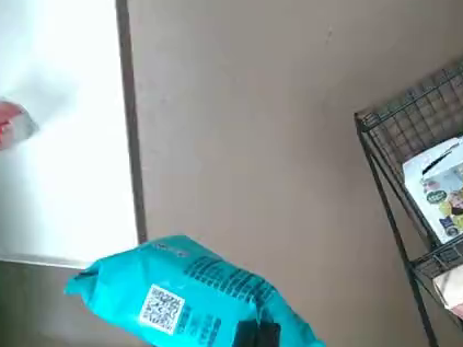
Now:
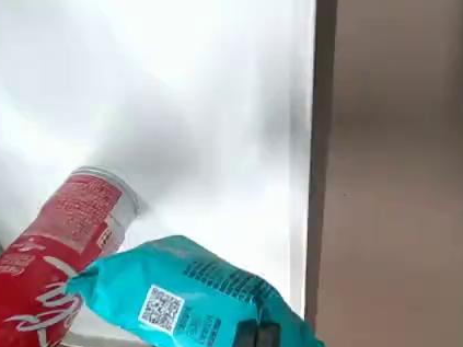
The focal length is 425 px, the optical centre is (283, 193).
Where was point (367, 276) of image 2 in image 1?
[252, 223]
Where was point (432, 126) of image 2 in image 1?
[279, 124]
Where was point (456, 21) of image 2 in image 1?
[284, 73]
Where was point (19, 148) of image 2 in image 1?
[61, 122]
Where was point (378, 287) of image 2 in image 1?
[259, 233]
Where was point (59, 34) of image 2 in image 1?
[103, 61]
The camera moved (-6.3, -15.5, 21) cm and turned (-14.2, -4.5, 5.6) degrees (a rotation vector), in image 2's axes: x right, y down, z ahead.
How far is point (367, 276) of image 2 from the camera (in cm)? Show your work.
Match in image 1: (252, 223)
Lens distortion: small
Without the rotation = (252, 223) rotated by (14.2, 4.5, -5.6) degrees = (283, 118)
Disparity in y = 118 − 276 = -158 px
Pixels from centre = 118 − 193 = -75 px
Depth = (focal length × move down − pixels from centre × move ahead) / disparity = (425 × (-15.5) − (-75) × 21) / (-158) = (-6587.5 − (-1575)) / (-158) = -5012.5 / (-158) = 31.7 cm
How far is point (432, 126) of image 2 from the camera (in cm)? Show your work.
Match in image 1: (279, 124)
Lens distortion: small
Without the rotation = (279, 124) rotated by (14.2, 4.5, -5.6) degrees = (301, 8)
Disparity in x = 301 − 432 = -131 px
Pixels from centre = 301 − 283 = 18 px
Depth = (focal length × move right − pixels from centre × move ahead) / disparity = (425 × (-6.3) − 18 × 21) / (-131) = (-2677.5 − 378) / (-131) = -3055.5 / (-131) = 23.3 cm
